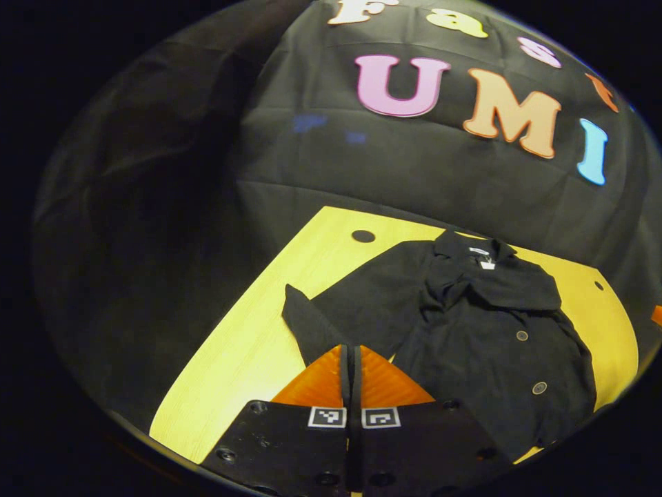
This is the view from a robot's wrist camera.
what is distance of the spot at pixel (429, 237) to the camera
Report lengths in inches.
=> 18.0
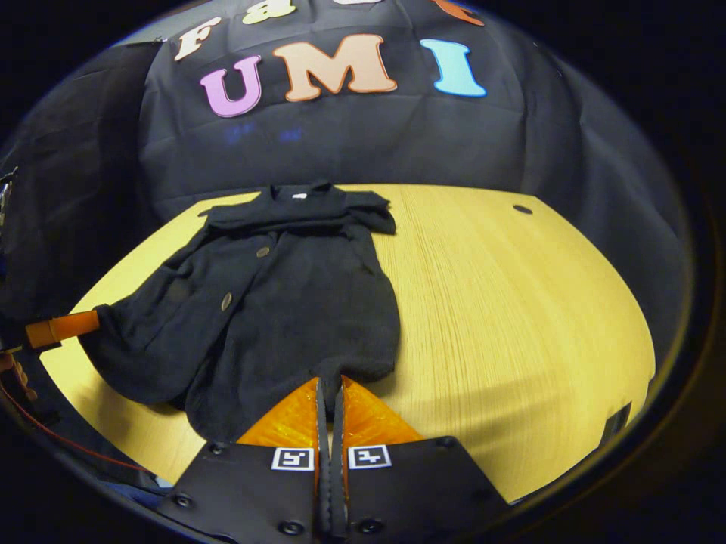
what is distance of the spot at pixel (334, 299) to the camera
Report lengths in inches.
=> 10.2
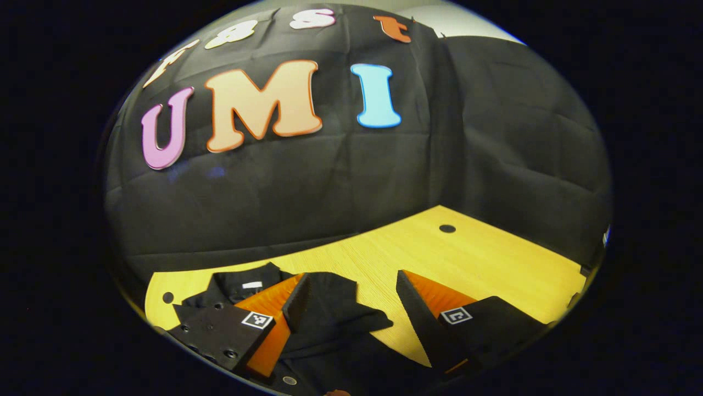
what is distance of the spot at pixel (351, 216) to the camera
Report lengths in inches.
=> 20.6
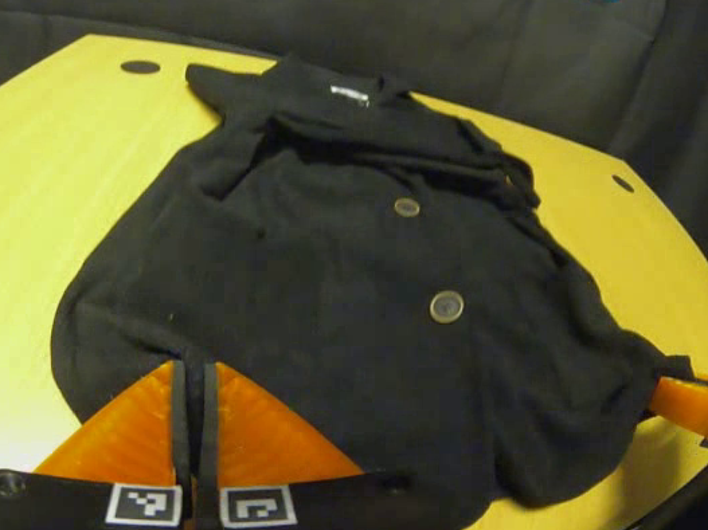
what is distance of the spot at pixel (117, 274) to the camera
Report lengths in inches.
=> 7.9
